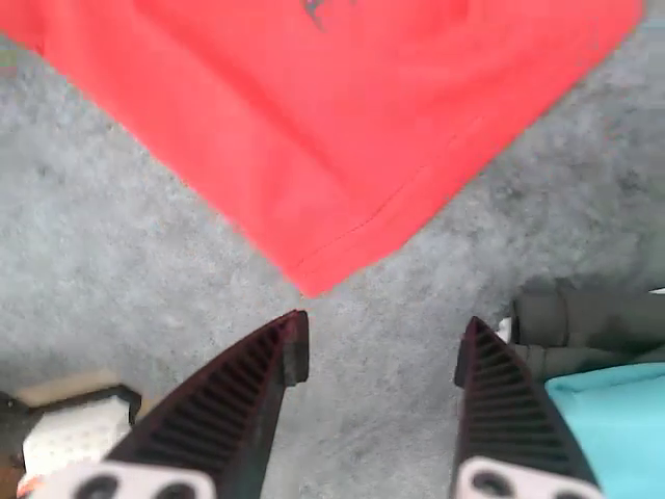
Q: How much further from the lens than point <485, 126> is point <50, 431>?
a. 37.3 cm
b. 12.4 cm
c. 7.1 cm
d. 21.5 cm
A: c. 7.1 cm
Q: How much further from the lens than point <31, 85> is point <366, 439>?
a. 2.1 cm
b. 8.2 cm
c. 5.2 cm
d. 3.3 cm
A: b. 8.2 cm
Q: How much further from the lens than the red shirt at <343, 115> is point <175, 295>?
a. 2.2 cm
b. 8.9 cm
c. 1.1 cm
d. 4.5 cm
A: d. 4.5 cm
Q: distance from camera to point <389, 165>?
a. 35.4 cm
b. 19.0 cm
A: b. 19.0 cm
